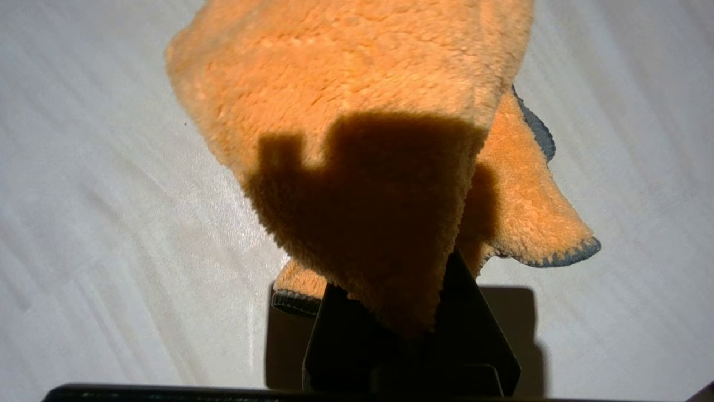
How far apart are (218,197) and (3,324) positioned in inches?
4.54

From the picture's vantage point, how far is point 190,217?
169 millimetres

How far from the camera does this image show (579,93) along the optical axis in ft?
0.566

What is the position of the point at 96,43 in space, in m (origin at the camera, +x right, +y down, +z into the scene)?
(-0.125, -0.077, 0.171)

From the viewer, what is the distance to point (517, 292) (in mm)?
171

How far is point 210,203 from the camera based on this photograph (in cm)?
16.9

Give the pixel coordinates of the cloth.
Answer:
(362, 111)

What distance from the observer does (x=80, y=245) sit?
0.168 m

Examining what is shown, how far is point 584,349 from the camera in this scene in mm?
171

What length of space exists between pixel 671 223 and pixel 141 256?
252mm

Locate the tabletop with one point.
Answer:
[100, 223]

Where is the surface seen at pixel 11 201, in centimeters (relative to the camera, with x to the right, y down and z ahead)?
(-16.3, -0.2, 16.9)

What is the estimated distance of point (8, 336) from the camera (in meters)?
0.167

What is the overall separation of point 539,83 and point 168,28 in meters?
0.178

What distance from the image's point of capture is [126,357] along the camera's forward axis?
0.167 metres

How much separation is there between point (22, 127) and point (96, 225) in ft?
0.191
